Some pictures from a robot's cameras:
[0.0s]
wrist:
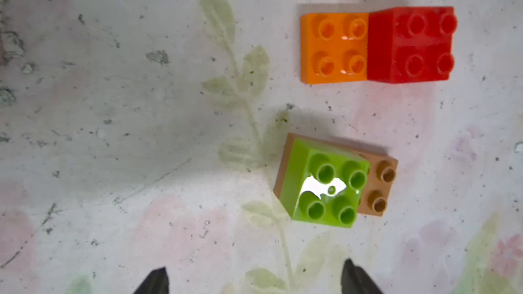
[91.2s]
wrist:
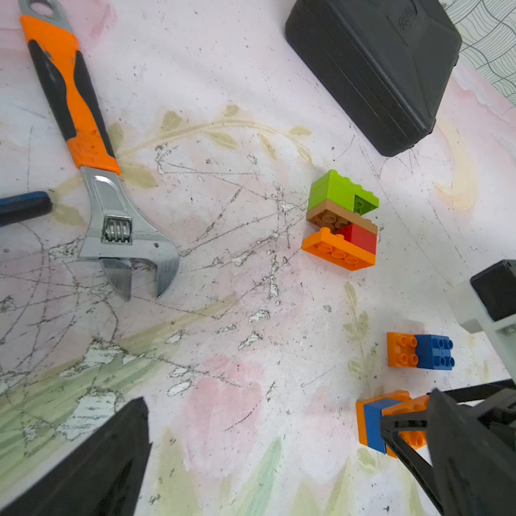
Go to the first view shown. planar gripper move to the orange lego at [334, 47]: 0.038 meters right / 0.048 meters up
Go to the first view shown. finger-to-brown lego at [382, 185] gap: 0.101 meters
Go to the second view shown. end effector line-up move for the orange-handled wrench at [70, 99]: 0.137 meters left / 0.086 meters up
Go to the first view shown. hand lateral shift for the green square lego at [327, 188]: 0.032 meters right
